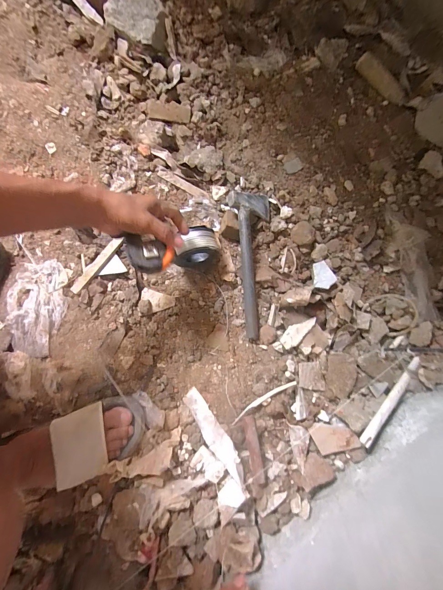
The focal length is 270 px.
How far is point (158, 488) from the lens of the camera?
44.4 cm

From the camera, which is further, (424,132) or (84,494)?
(424,132)

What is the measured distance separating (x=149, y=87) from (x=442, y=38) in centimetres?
67.8

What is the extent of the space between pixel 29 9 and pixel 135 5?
0.24 m

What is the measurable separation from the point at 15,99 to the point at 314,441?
93.7 cm

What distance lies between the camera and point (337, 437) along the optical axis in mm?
483

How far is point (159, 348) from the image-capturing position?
1.623ft

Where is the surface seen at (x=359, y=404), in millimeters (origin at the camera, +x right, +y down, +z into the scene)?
(261, 207, 511)

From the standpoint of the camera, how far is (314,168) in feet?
1.87

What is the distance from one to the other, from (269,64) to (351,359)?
65.6cm

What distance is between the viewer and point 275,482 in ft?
1.50

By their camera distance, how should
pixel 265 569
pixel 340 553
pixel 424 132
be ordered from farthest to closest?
pixel 424 132, pixel 265 569, pixel 340 553

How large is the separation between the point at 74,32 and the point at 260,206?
1.922 feet

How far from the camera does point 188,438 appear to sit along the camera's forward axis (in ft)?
1.57

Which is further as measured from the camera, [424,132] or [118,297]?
[424,132]

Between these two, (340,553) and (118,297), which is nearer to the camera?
(340,553)

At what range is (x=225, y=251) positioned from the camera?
538mm

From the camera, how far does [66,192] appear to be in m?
0.31

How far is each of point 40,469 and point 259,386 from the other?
1.196ft

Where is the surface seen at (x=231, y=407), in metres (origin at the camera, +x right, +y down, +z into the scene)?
(0.017, 0.200, 0.482)

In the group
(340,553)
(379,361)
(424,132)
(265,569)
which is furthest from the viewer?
(424,132)

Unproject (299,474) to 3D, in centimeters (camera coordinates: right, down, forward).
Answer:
(13.6, 31.3, 47.3)

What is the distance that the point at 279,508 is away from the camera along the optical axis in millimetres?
464
